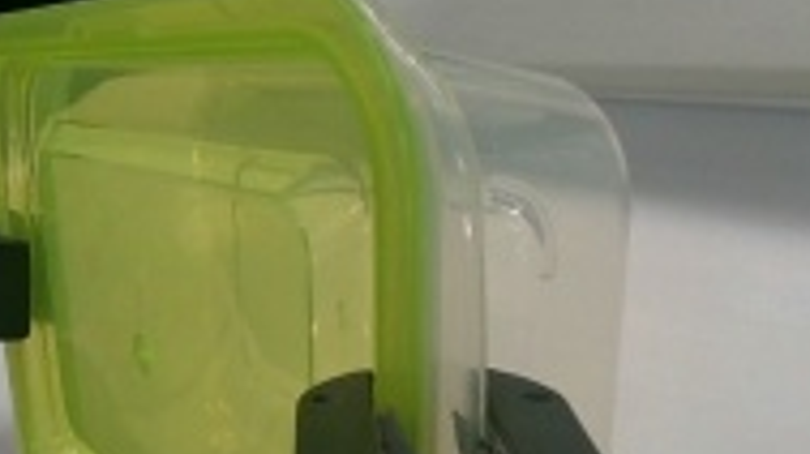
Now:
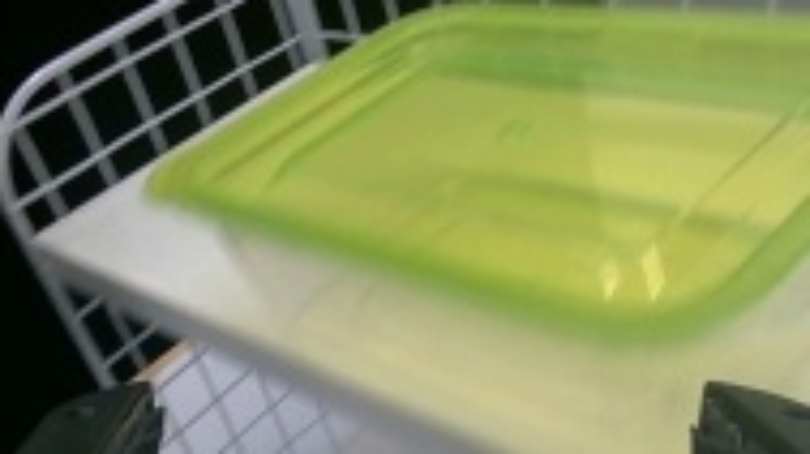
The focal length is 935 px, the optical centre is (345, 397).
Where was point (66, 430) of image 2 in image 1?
on the gripper
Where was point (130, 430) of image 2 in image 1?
on the gripper
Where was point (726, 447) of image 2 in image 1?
on the gripper
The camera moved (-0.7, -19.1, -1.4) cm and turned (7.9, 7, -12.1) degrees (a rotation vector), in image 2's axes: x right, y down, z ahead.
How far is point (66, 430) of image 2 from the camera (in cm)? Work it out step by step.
Match in image 1: it moves with the camera, so can't triangulate
Estimated depth ≈ 9.1 cm
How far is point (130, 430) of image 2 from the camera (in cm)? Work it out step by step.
Match in image 1: it moves with the camera, so can't triangulate
Estimated depth ≈ 9.2 cm
